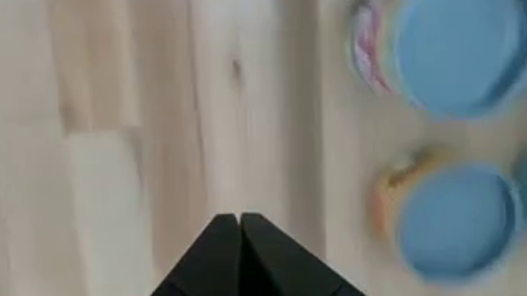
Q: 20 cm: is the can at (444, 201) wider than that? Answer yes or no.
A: no
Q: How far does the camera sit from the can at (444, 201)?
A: 0.264 m
